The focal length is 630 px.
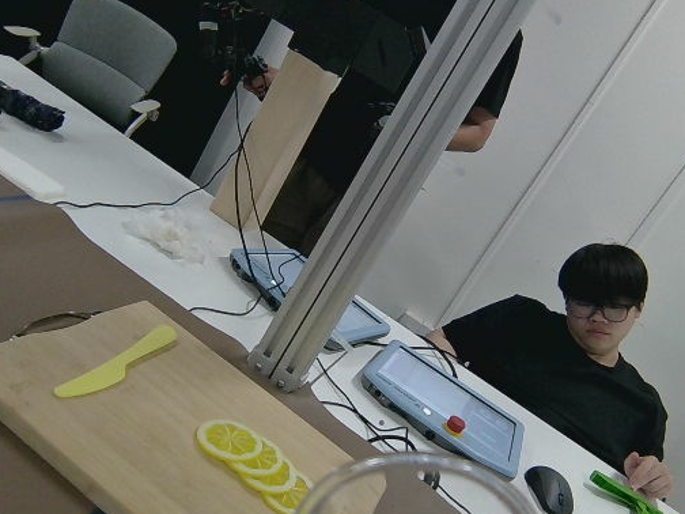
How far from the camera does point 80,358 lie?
0.564 meters

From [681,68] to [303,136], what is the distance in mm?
1599

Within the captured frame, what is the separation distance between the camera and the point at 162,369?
61.0cm

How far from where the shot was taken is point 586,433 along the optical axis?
1416 millimetres

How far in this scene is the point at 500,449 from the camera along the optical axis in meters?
1.047

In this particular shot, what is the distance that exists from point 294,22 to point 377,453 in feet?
3.065

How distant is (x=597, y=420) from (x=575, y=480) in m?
0.324

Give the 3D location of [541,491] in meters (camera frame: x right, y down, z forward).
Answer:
(0.327, 0.386, 1.018)

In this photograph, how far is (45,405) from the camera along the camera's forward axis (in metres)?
0.493

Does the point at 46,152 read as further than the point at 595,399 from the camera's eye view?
No

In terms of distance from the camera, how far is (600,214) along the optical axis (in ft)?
7.818

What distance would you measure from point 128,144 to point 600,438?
1.301 metres

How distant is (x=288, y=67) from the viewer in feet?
4.339

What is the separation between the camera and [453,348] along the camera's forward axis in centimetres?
161.1

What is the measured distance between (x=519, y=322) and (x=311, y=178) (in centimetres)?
66.5

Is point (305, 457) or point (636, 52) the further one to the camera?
point (636, 52)

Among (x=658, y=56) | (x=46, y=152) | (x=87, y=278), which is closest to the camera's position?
(x=87, y=278)

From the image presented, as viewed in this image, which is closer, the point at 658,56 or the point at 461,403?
the point at 461,403

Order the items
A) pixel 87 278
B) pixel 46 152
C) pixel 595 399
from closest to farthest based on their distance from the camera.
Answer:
1. pixel 87 278
2. pixel 46 152
3. pixel 595 399

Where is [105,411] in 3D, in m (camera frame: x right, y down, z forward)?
(-0.196, 0.128, 0.522)

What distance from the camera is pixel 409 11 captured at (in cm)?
158.6

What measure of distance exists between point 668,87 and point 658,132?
160mm

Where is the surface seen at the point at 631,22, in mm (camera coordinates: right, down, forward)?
(1042, -846, 2261)
